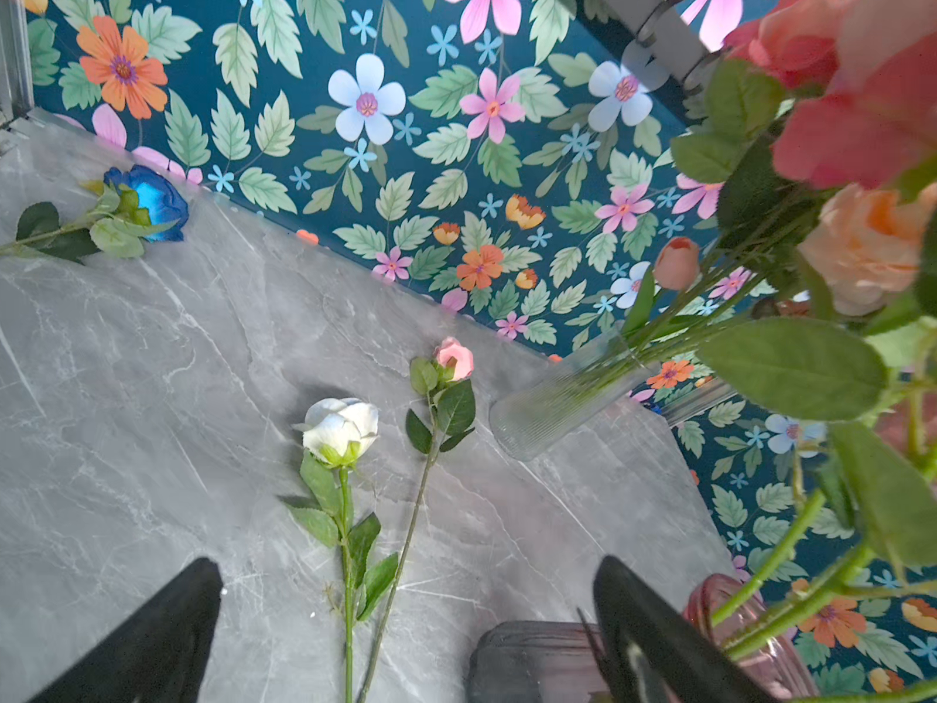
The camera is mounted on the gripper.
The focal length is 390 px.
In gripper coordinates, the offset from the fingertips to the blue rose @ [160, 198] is 24.9 centimeters to the left, 4.2 centimeters up and 34.7 centimeters forward.
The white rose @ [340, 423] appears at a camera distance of 35.4 centimeters.
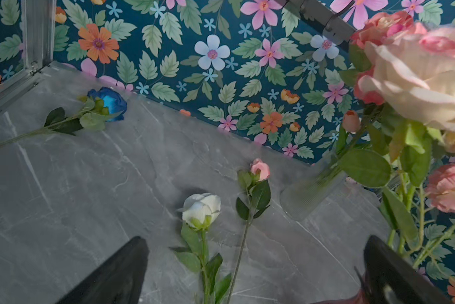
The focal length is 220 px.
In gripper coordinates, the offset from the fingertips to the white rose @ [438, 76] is 10.8 centimeters to the right, 5.1 centimeters up and 6.8 centimeters forward.
